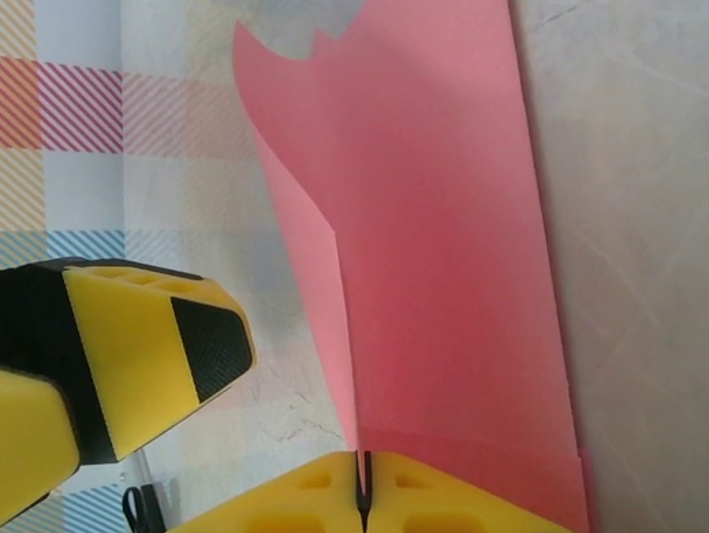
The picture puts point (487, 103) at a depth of 94 millimetres.
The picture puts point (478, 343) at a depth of 99 millimetres.
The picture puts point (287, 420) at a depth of 186 millimetres.
